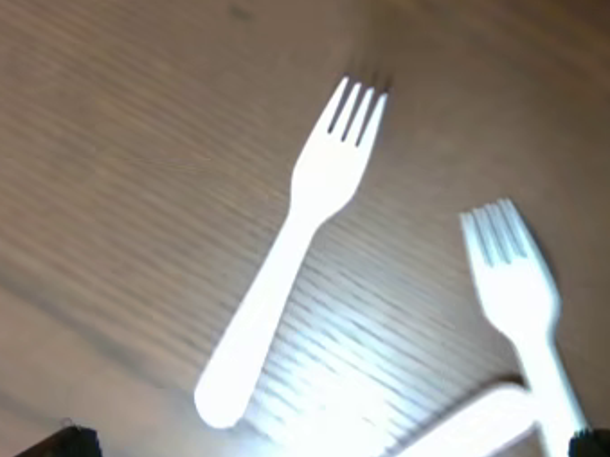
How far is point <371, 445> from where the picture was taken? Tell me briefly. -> Roughly 10.0 inches.
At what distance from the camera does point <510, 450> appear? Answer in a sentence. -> The depth is 9.5 inches.
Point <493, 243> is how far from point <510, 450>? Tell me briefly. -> Roughly 3.6 inches in a straight line.
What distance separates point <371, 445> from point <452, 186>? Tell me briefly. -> Around 4.7 inches.
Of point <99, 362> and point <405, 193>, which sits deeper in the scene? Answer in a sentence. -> The farther one is point <99, 362>.
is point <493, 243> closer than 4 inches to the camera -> No
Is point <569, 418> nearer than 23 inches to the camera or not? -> Yes
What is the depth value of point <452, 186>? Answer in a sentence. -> Point <452, 186> sits about 9.1 inches away.
